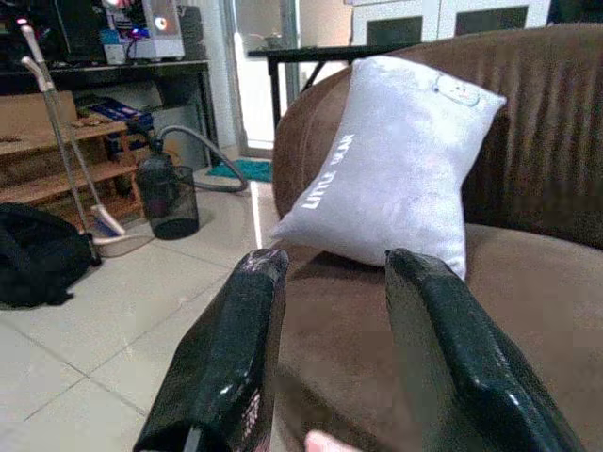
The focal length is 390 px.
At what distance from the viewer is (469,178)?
73.4 centimetres

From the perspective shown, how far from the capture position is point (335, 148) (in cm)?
59.7

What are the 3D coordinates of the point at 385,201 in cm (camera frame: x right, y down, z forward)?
(10.3, -3.2, 49.9)

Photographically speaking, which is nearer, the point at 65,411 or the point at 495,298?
the point at 495,298

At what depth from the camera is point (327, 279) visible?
56.1 cm

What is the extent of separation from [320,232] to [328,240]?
1.5cm

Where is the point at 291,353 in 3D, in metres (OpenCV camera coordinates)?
(-0.019, 0.159, 0.480)

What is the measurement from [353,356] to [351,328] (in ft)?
0.129

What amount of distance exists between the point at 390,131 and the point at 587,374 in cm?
37.4

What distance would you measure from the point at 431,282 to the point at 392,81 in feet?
2.014

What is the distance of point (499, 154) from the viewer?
70.3 cm

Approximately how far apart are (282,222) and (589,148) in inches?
20.89

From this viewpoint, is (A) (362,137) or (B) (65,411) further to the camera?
(B) (65,411)

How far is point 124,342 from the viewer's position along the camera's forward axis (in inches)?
40.54

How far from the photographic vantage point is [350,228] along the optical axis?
500 mm

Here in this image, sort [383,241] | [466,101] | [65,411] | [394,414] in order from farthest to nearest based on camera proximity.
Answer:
[65,411] → [466,101] → [383,241] → [394,414]

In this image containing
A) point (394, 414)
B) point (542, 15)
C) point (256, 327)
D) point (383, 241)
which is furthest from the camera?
point (542, 15)

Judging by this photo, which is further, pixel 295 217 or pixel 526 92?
pixel 526 92

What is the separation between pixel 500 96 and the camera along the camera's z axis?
2.312ft

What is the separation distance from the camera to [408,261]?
0.089 m

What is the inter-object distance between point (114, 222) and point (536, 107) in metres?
1.394

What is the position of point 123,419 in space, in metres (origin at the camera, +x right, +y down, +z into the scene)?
(-0.394, 0.415, 0.821)

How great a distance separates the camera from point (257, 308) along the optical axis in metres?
0.069
